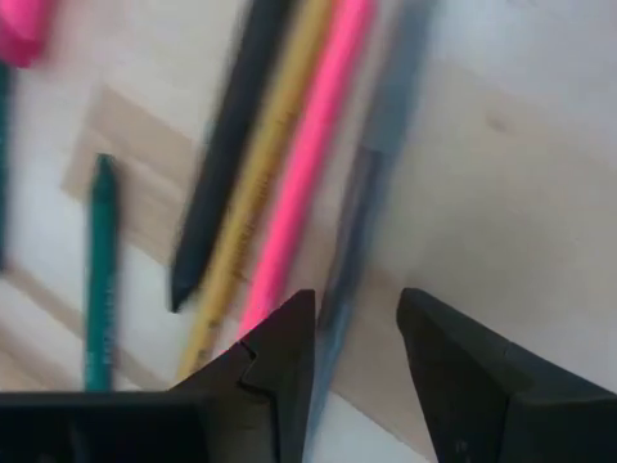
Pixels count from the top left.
the grey pen at x=379, y=129 alignment move from the gripper's centerline: right by 0.003 meters, up by 0.044 meters
